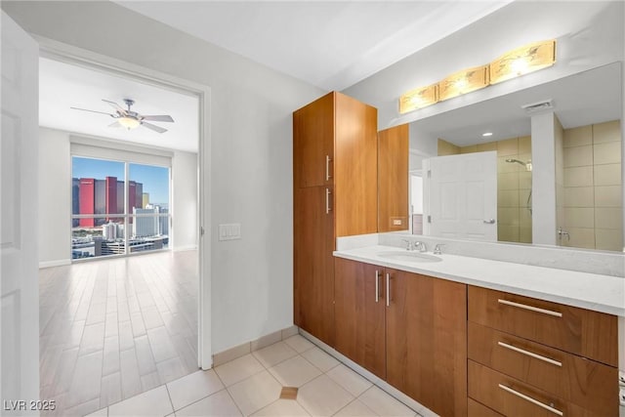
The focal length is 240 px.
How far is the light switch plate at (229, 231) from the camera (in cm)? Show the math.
Edge pixels: (218, 232), (241, 231)
Actual span ≈ 18.8 cm
Span in pixels = √((241 - 218)² + (232 - 231)²) = 23 px
Distance from the camera = focal length · actual span / span in pixels = 240 · 18.8 / 23 = 196.2 cm
